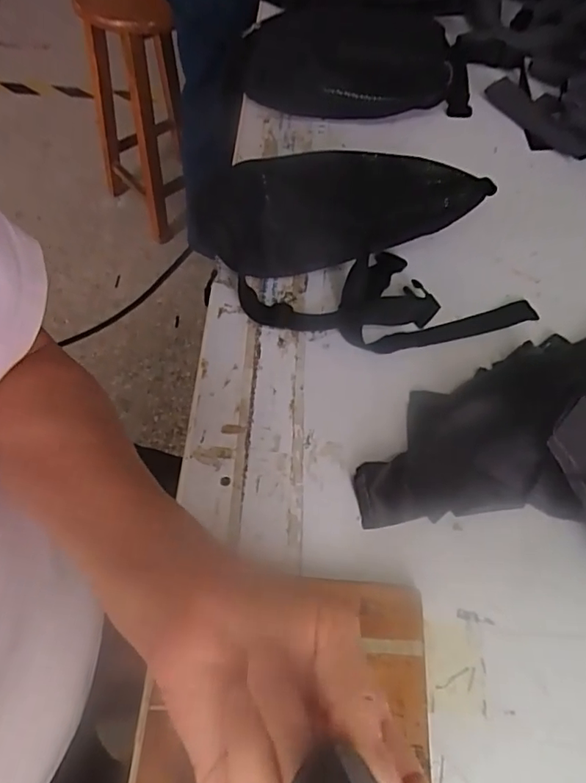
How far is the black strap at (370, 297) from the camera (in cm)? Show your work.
Endpoints: (238, 276), (538, 318)
Physical size ≈ 29.0 cm
Apparent size = √((538 − 238)² + (318 − 276)²) = 303 px
Focal length ≈ 530 px
Depth = focal length × physical size ÷ apparent size = 530 × 29.0 ÷ 303 = 50.7 cm
